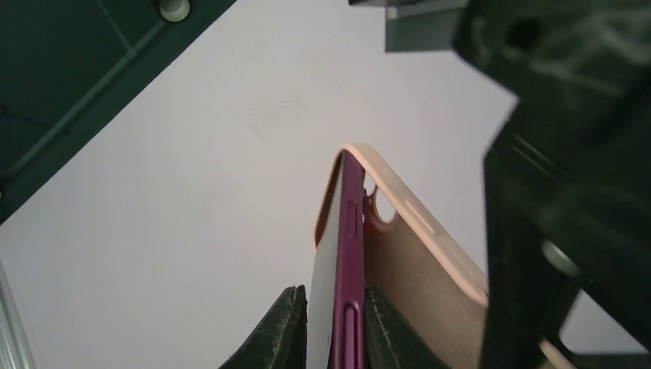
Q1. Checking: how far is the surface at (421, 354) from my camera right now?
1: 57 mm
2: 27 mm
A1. 1

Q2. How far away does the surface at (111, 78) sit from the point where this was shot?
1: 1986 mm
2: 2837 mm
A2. 1

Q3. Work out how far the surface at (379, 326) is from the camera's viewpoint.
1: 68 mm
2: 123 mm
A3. 1

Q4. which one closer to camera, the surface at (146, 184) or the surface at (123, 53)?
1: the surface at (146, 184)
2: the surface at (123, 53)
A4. 1

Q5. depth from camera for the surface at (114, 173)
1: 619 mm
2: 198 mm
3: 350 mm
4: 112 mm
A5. 1

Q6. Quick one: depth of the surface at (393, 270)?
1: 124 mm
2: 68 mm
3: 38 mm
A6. 1

